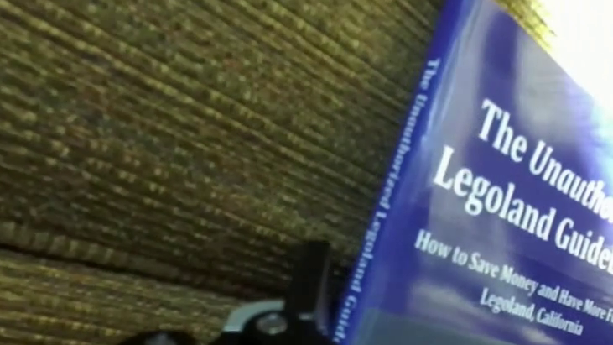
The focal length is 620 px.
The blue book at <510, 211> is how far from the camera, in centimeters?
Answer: 17.2
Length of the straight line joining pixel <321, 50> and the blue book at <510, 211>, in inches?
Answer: 2.8
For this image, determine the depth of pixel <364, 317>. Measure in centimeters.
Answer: 14.6
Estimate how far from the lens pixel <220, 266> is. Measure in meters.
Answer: 0.149
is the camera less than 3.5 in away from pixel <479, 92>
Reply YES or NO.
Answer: NO
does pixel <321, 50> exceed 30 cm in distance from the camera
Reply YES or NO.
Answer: NO
